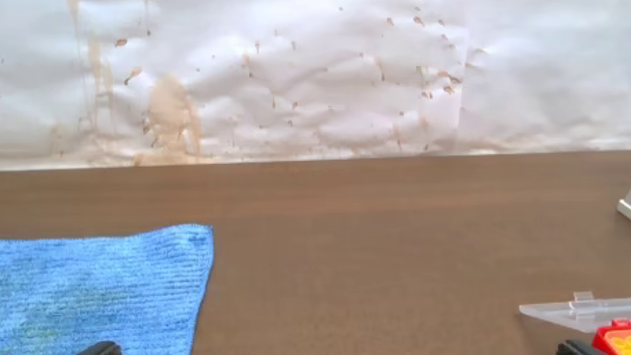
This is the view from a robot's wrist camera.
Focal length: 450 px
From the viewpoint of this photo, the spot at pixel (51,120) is 58.4 centimeters away.
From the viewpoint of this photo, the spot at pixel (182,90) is 58.4 centimeters away.
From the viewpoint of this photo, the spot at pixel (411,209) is 50.6 centimeters away.
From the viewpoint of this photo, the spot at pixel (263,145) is 62.2 centimeters away.
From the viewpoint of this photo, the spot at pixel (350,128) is 62.2 centimeters away.
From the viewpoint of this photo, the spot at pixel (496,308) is 35.7 centimeters away.
